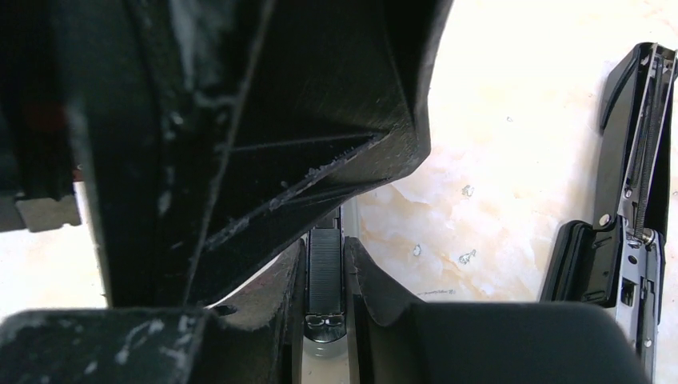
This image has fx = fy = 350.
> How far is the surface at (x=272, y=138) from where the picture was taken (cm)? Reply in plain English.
The estimated depth of the surface at (x=272, y=138) from the camera is 6.4 cm.
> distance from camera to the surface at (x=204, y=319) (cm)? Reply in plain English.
In this image, the depth of the surface at (x=204, y=319) is roughly 3.3 cm.
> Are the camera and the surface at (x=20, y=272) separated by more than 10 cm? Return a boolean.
true
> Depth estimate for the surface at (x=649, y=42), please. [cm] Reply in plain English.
The surface at (x=649, y=42) has a depth from the camera of 21.3 cm.
